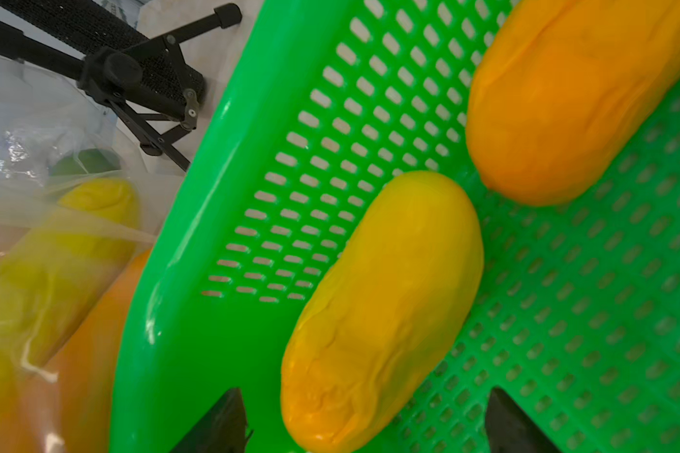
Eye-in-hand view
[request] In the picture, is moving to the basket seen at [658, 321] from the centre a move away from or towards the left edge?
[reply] away from
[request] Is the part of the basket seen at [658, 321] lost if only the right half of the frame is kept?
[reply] no
